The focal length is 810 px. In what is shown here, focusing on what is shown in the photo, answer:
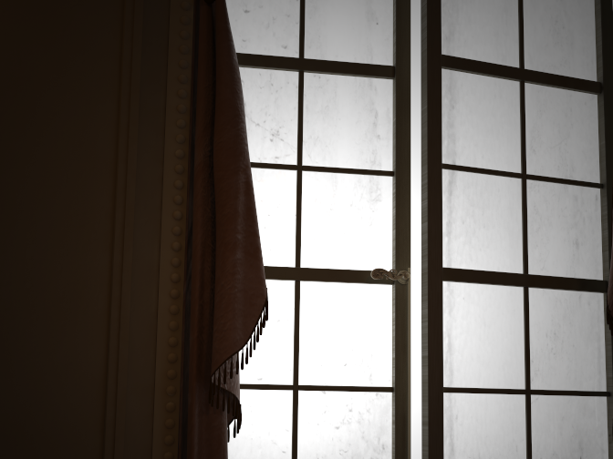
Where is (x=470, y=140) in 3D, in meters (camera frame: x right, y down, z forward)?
(0.47, -0.25, 2.37)

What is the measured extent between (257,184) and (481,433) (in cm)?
94

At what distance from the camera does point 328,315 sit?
2279 millimetres

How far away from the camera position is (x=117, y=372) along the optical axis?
1.85m

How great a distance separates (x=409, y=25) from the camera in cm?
249

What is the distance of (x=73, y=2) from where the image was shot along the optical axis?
2.00 metres

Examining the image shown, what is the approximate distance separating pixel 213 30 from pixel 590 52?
3.98ft

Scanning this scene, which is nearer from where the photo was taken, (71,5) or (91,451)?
(91,451)

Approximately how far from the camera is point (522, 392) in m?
2.26

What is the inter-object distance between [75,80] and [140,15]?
24 cm

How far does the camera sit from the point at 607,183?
8.13 feet

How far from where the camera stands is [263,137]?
7.73 ft

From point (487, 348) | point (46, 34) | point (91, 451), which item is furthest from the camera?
point (487, 348)

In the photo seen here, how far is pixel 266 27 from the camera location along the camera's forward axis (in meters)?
2.43

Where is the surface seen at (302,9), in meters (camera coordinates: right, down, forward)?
(-0.01, -0.65, 2.46)

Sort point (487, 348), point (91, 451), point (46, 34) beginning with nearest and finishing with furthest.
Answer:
1. point (91, 451)
2. point (46, 34)
3. point (487, 348)

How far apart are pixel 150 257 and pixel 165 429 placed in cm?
41

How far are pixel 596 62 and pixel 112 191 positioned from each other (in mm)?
1562

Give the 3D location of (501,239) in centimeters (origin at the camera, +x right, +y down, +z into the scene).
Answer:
(56, 3, 234)

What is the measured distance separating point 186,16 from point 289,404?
41.6 inches

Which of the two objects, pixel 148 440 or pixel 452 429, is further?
pixel 452 429

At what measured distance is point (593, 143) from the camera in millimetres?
2515
